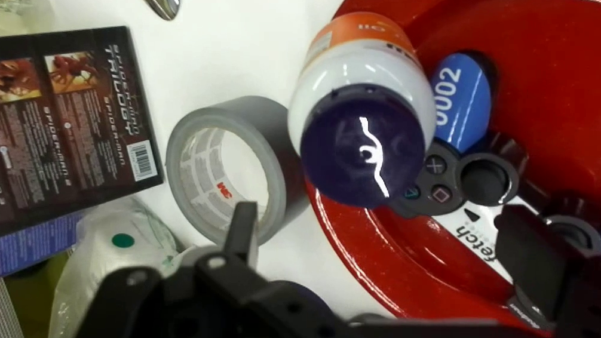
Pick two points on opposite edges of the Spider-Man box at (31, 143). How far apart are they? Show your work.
True size ≈ 14.0 cm
Opposite edges: (22, 36), (39, 223)
Size in pixels = √((39 - 22)² + (223 - 36)²) = 188 px
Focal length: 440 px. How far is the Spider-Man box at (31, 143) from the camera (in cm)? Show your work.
Depth = focal length × true size / size in pixels = 440 × 14.0 / 188 = 32.8 cm
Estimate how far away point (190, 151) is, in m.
0.317
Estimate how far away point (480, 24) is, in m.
0.231
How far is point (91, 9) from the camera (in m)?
0.385
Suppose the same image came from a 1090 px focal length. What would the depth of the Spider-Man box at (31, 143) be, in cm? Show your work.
Depth = focal length × true size / size in pixels = 1090 × 14.0 / 188 = 81.2 cm
